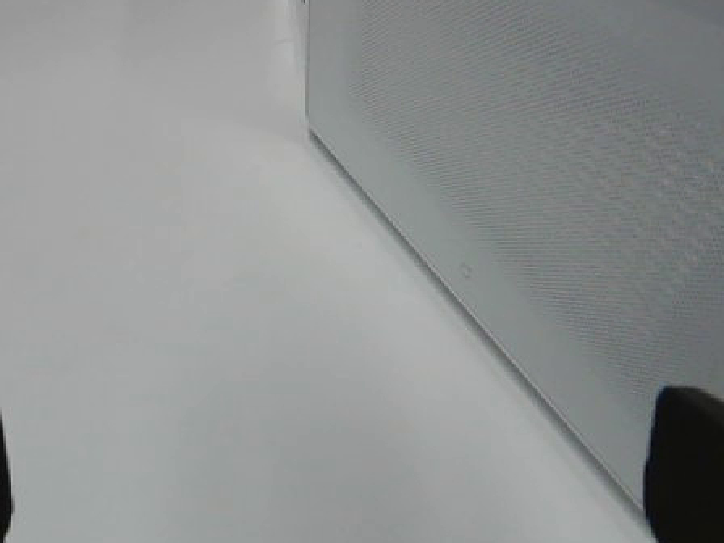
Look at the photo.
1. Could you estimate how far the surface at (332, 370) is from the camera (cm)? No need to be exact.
42 centimetres or so.
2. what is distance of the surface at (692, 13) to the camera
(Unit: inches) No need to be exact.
10 inches from the camera.
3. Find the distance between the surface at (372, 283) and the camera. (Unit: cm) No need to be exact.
Depth: 46 centimetres.
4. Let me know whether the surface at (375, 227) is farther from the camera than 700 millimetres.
No.
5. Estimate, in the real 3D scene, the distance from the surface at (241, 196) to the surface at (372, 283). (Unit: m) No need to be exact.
That's roughly 0.11 metres.
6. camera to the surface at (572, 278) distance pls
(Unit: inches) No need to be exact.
About 14 inches.
